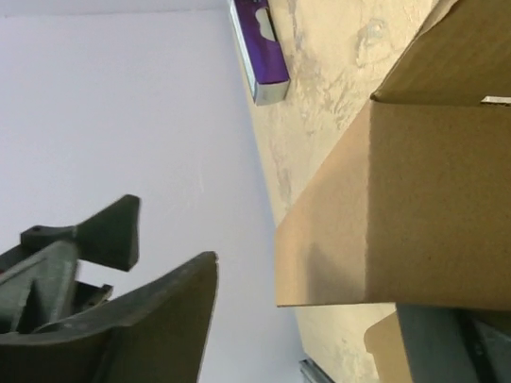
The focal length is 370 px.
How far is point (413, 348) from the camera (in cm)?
11.7
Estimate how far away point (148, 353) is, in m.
0.086
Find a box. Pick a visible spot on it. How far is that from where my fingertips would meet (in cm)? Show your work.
Where the fingertips would meet: at (302, 259), depth ≈ 14.9 cm
Box: at (425, 208), depth ≈ 8.0 cm
Ahead = object depth - fingertip depth = 8.0 - 14.9 = -6.9 cm
Right of the fingertips ≈ 2.7 cm
Down from the fingertips ≈ -1.9 cm
Distance = √(ahead² + right² + down²) = √((-6.9)² + 2.7² + (-1.9)²) = 7.6 cm
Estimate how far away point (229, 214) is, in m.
0.720
